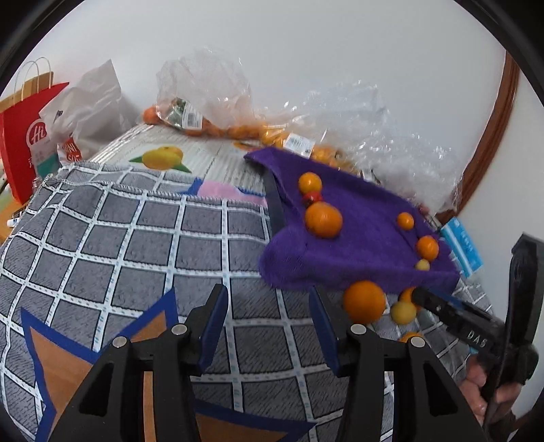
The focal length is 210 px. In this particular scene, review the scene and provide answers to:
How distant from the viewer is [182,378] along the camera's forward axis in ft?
0.171

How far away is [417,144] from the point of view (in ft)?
1.056

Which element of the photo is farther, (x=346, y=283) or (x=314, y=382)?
(x=346, y=283)

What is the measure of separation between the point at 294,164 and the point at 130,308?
27.4 cm

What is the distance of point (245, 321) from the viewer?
13.5 centimetres

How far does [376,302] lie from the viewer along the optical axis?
15.1 centimetres

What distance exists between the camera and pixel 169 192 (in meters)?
0.201

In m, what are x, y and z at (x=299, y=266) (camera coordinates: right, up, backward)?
(0.022, -0.021, -0.150)

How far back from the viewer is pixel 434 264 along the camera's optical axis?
28.6cm

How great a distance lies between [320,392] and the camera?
109 millimetres

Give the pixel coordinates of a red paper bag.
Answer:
(27,136)

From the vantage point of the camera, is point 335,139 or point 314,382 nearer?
point 314,382

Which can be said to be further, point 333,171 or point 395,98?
point 395,98

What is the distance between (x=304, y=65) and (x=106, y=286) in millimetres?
514

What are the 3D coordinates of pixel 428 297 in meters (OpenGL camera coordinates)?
(0.164, -0.062, -0.161)

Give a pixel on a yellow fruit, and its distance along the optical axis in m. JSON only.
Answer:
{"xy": [404, 311], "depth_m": 0.171}

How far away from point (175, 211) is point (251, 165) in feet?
0.527

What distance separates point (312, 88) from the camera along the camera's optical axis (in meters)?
0.383

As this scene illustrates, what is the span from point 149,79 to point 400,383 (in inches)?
24.42
